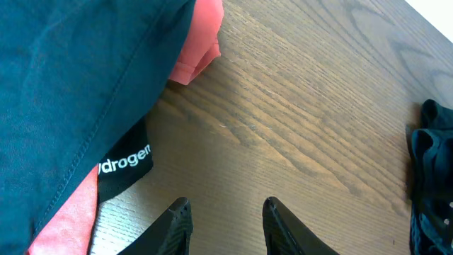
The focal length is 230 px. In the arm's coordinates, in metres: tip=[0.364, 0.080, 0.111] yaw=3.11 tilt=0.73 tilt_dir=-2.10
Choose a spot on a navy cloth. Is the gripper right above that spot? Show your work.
Navy cloth: pixel (432, 151)
Spot straight below the gripper: (173, 186)
Gap right in the image ~ 0.349 m
Gap up in the image ~ 0.041 m
Image right, in the arm's axes = (cos(yaw), sin(yaw)) = (cos(3.11), sin(3.11)) = (-1.000, 0.032)
Image up, in the arm's axes = (-sin(yaw), cos(yaw)) = (-0.032, -1.000)
Move = gap right * image right + gap up * image up = 0.349 * (-1.000, 0.032) + 0.041 * (-0.032, -1.000) = (-0.350, -0.030) m
Goal = tip + move = (0.364, 0.080) + (-0.350, -0.030) = (0.014, 0.050) m
Length of the move = sqrt((-0.350)**2 + (-0.030)**2) = 0.351 m
Lined up (within 0.02 m)? 0.351 >= 0.02, so no
